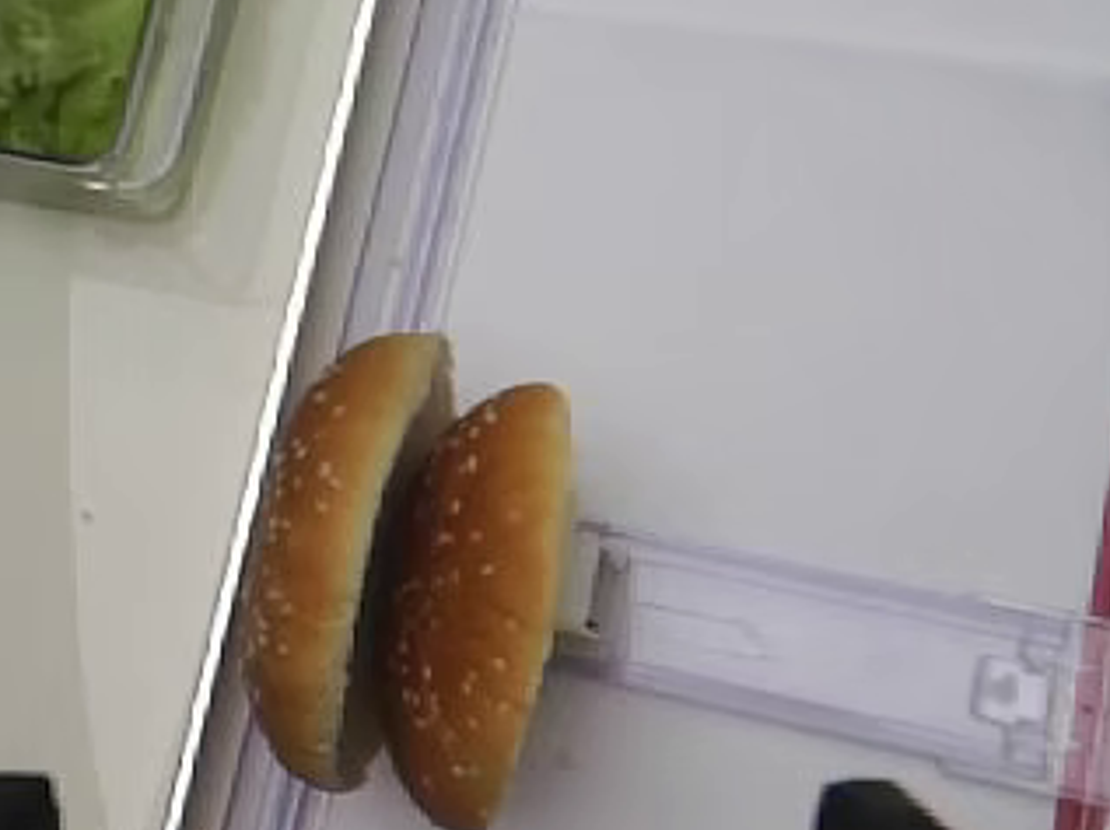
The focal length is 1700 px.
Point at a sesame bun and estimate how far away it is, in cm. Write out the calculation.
Position in the image: (467, 646)
Opposite edges: (435, 820), (509, 389)
Size in pixels = sqrt((509 - 435)**2 + (820 - 389)**2) = 437 px
True size ~ 8.3 cm
Depth = focal length * true size / size in pixels = 1700 * 8.3 / 437 = 32.3 cm
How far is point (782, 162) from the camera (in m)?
0.40
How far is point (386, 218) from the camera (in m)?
0.41
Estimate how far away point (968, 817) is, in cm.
36.1
